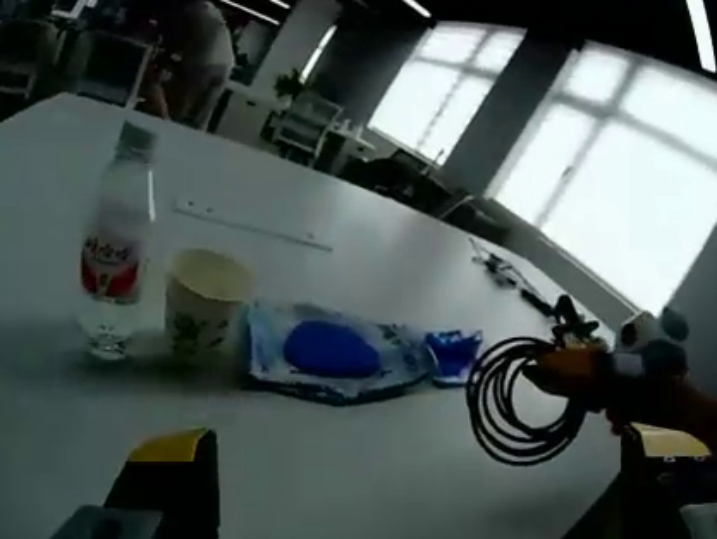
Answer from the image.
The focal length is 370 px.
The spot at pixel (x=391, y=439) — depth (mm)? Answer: Roughly 310 mm
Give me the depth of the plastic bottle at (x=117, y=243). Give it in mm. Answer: Roughly 195 mm
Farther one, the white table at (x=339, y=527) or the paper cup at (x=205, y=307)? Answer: The paper cup
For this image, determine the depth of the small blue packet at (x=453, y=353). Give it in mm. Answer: Roughly 469 mm
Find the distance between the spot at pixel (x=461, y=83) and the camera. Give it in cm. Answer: Roughly 331.8 cm
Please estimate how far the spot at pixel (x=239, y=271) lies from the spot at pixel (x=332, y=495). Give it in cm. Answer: Roughly 19.0 cm
